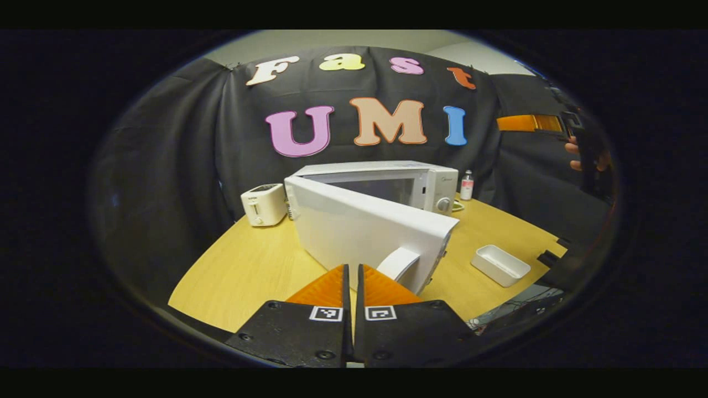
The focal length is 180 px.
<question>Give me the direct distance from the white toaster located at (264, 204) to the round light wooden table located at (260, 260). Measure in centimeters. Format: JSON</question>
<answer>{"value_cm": 24.0}</answer>
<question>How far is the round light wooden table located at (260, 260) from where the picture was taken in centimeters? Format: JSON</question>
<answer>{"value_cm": 39.3}</answer>
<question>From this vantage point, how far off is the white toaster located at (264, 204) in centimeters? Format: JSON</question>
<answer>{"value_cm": 55.6}</answer>
